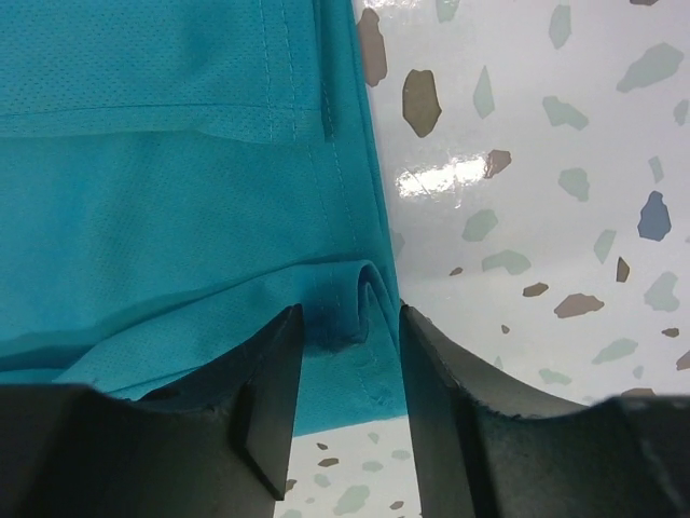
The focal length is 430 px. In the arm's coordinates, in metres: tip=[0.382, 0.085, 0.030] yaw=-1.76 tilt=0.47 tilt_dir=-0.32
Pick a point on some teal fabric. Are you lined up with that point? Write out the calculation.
Teal fabric: at (190, 180)
Going straight down, the gripper lands at: (349, 316)
Gap right in the picture ≈ -0.052 m
Gap up in the picture ≈ 0.046 m
Picture right, in the arm's axes = (cos(yaw), sin(yaw)) = (cos(-1.76), sin(-1.76)) = (-0.188, -0.982)
Picture up, in the arm's axes = (-sin(yaw), cos(yaw)) = (0.982, -0.188)
Move = gap right · picture right + gap up · picture up = -0.052 · (-0.188, -0.982) + 0.046 · (0.982, -0.188) = (0.055, 0.042) m
Target = tip + move = (0.382, 0.085) + (0.055, 0.042) = (0.437, 0.127) m
Length of the move = √(0.055² + 0.042²) = 0.069 m
Lined up (within 0.02 m)? 0.069 ≥ 0.02, so no
